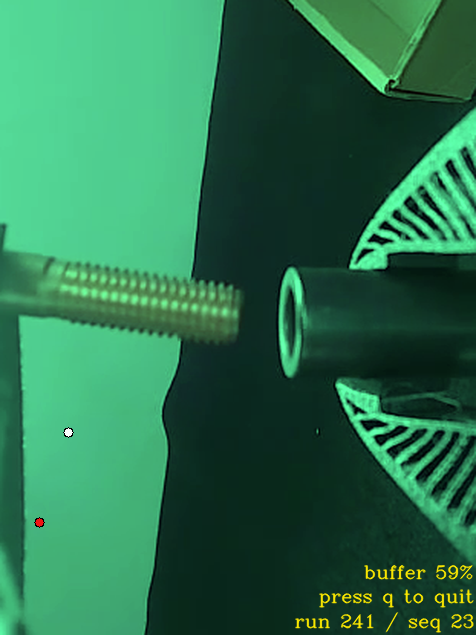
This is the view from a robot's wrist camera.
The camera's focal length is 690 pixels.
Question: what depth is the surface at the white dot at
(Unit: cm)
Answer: 49.8 centimetres

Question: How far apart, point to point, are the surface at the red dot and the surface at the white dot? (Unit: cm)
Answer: 7.5 centimetres

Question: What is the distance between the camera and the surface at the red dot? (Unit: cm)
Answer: 51.5 centimetres

